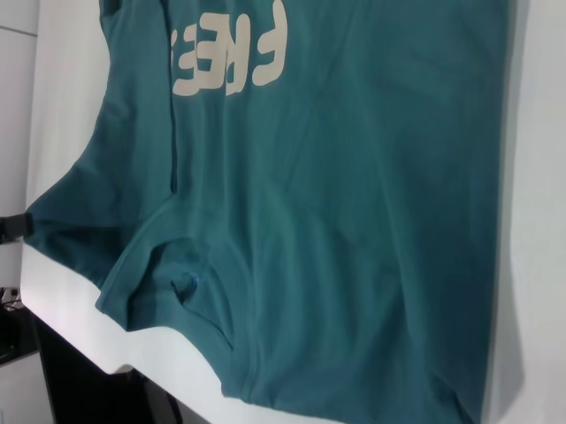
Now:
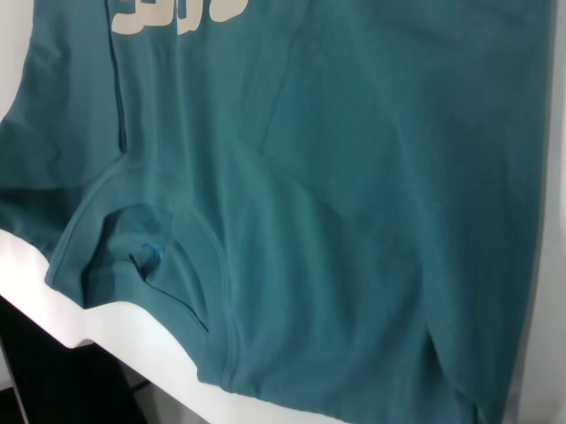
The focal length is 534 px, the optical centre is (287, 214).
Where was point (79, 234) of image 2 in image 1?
[129, 264]
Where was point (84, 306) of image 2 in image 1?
[127, 329]
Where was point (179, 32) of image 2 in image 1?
[227, 93]
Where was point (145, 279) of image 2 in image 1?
[183, 303]
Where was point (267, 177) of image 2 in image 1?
[290, 211]
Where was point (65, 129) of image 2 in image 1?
[126, 174]
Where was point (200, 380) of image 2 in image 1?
[223, 394]
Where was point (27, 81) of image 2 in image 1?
[98, 134]
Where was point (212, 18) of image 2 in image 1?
[254, 83]
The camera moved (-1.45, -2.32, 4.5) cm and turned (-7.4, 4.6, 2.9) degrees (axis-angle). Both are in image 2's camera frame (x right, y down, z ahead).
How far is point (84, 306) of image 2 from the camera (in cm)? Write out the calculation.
Match in image 1: (127, 329)
Lens distortion: small
Without the rotation = (127, 329) rotated by (7.4, -4.6, -2.9) degrees = (87, 270)
Shift in y = 270 − 306 = -36 px
Pixels from centre = 270 − 214 = 56 px
Depth = (focal length × move down − pixels from centre × move ahead) / shift = (534 × (-2.32) − 56 × 4.5) / (-36) = (-1238.88 − 252) / (-36) = -1490.88 / (-36) = 41.4 cm
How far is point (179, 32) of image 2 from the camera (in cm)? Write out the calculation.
Match in image 1: (227, 93)
Lens distortion: small
Without the rotation = (227, 93) rotated by (7.4, -4.6, -2.9) degrees = (172, 20)
Shift in y = 20 − 32 = -12 px
Pixels from centre = 20 − 214 = -194 px
Depth = (focal length × move down − pixels from centre × move ahead) / shift = (534 × (-2.32) − (-194) × 4.5) / (-12) = (-1238.88 − (-873)) / (-12) = -365.88 / (-12) = 30.5 cm
